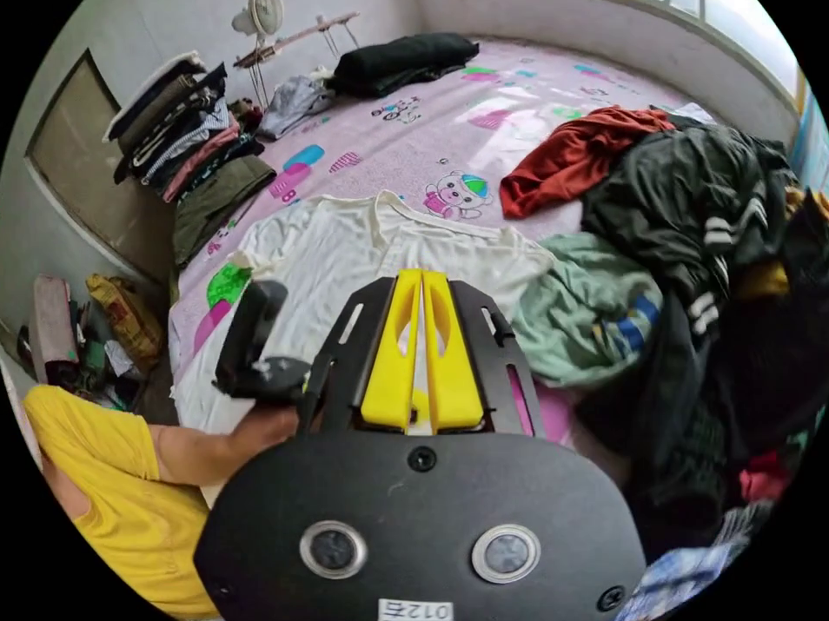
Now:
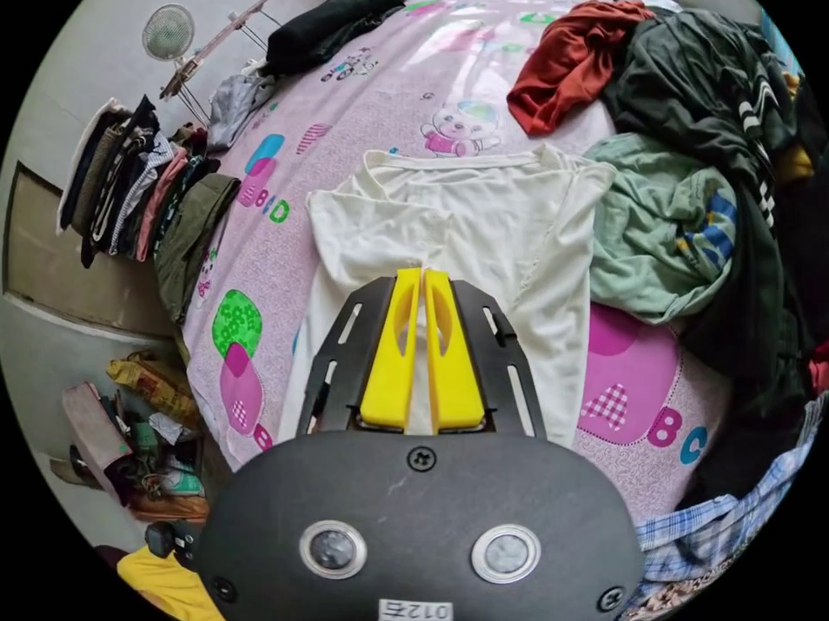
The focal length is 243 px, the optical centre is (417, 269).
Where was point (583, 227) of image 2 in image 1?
[511, 295]
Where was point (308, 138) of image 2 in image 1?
[342, 162]
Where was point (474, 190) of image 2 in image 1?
[443, 247]
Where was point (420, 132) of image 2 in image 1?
[424, 190]
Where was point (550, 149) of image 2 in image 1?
[512, 231]
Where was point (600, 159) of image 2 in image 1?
[550, 248]
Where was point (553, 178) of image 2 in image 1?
[506, 253]
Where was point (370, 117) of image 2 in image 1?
[394, 164]
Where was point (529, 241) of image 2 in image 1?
hidden
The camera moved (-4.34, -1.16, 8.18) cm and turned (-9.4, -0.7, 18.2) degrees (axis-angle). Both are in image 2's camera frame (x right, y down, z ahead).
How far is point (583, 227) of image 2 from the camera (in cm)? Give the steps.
Same point in image 1: (511, 295)
Lens distortion: too large to triangulate
Estimated depth ≈ 18.9 cm
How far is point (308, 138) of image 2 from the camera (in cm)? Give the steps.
Same point in image 1: (342, 162)
Lens distortion: too large to triangulate
Estimated depth ≈ 44.5 cm
